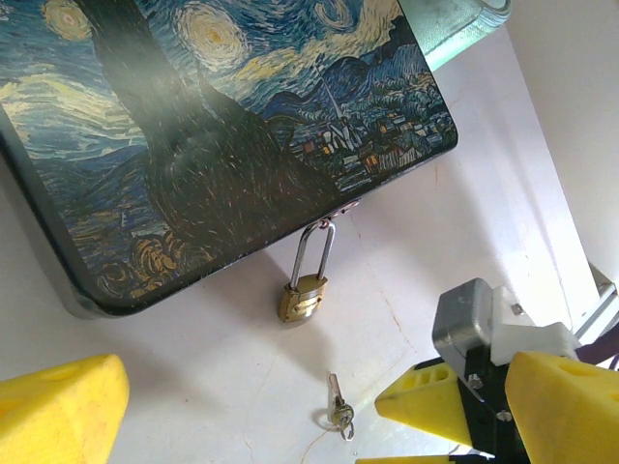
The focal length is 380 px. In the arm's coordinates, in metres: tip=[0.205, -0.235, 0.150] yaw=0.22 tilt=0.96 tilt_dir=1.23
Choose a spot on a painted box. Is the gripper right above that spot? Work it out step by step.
Painted box: at (193, 126)
Spot straight below the gripper: (160, 364)
Error right in the image ≈ -0.020 m (as if seen from straight overhead; perspective puts the point's pixel right of the landing spot)
Error up in the image ≈ 0.089 m
Image right, in the arm's axes = (cos(yaw), sin(yaw)) = (cos(0.22), sin(0.22)) = (0.976, 0.218)
Image up, in the arm's axes = (-sin(yaw), cos(yaw)) = (-0.218, 0.976)
Move = error right * image right + error up * image up = -0.020 * (0.976, 0.218) + 0.089 * (-0.218, 0.976) = (-0.039, 0.083) m
Goal = tip + move = (0.205, -0.235) + (-0.039, 0.083) = (0.166, -0.152) m
Length of the move = sqrt((-0.039)^2 + 0.083^2) = 0.092 m
Lined up (within 0.02 m)? 0.092 >= 0.02, so no
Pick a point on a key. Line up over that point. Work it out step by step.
Key: at (338, 407)
Spot straight below the gripper: (160, 364)
Error right in the image ≈ 0.118 m
Error up in the image ≈ -0.030 m
Image right, in the arm's axes = (cos(yaw), sin(yaw)) = (cos(0.22), sin(0.22)) = (0.976, 0.218)
Image up, in the arm's axes = (-sin(yaw), cos(yaw)) = (-0.218, 0.976)
Move = error right * image right + error up * image up = 0.118 * (0.976, 0.218) + (-0.030) * (-0.218, 0.976) = (0.122, -0.004) m
Goal = tip + move = (0.205, -0.235) + (0.122, -0.004) = (0.327, -0.239) m
Length of the move = sqrt(0.122^2 + (-0.004)^2) = 0.122 m
Already lined up (within 0.02 m)? 0.122 >= 0.02, so no
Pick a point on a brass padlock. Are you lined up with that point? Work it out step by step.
Brass padlock: at (303, 296)
Spot straight below the gripper: (160, 364)
Error right in the image ≈ 0.074 m
Error up in the image ≈ 0.039 m
Image right, in the arm's axes = (cos(yaw), sin(yaw)) = (cos(0.22), sin(0.22)) = (0.976, 0.218)
Image up, in the arm's axes = (-sin(yaw), cos(yaw)) = (-0.218, 0.976)
Move = error right * image right + error up * image up = 0.074 * (0.976, 0.218) + 0.039 * (-0.218, 0.976) = (0.064, 0.054) m
Goal = tip + move = (0.205, -0.235) + (0.064, 0.054) = (0.269, -0.181) m
Length of the move = sqrt(0.064^2 + 0.054^2) = 0.084 m
Lined up (within 0.02 m)? 0.084 >= 0.02, so no
